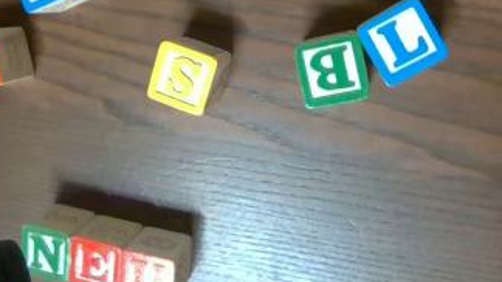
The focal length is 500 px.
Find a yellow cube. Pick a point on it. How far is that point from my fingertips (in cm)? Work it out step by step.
Where the fingertips would meet: at (250, 270), depth: about 9.5 cm
Yellow cube: at (191, 62), depth: about 24.2 cm
Ahead = object depth - fingertip depth = 24.2 - 9.5 = 14.7 cm
Right of the fingertips: about -2.9 cm
Down from the fingertips: about -4.6 cm
Total distance = sqrt(ahead^2 + right^2 + down^2) = sqrt(14.7^2 + (-2.9)^2 + (-4.6)^2) = 15.7 cm
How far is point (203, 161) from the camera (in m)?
0.281
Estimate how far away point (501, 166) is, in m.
0.249
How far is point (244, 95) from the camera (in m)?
0.270
